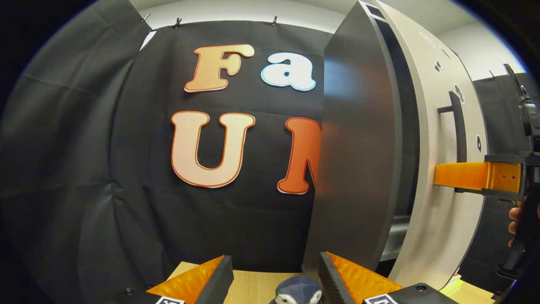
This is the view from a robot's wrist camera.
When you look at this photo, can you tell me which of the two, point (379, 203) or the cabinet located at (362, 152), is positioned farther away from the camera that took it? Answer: Looks like the cabinet located at (362, 152).
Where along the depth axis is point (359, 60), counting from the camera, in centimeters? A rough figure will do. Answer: Around 32 centimeters.
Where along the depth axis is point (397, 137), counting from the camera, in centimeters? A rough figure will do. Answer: Approximately 21 centimeters.
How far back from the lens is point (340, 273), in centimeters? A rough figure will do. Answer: The camera is 10 centimeters from point (340, 273).
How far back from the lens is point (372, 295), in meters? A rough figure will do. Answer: Somewhere near 0.06 meters.
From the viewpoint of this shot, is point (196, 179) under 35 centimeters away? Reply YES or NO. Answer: NO
